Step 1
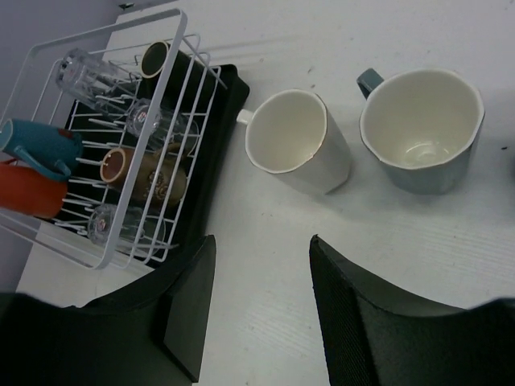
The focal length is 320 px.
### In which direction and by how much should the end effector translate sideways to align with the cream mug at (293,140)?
right: 1.3 in

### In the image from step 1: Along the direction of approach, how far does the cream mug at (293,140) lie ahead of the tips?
~6.7 in

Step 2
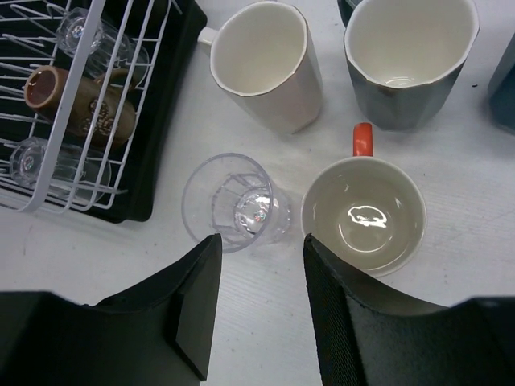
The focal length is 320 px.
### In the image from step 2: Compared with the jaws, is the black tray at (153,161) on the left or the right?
left

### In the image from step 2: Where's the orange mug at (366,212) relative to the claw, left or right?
right

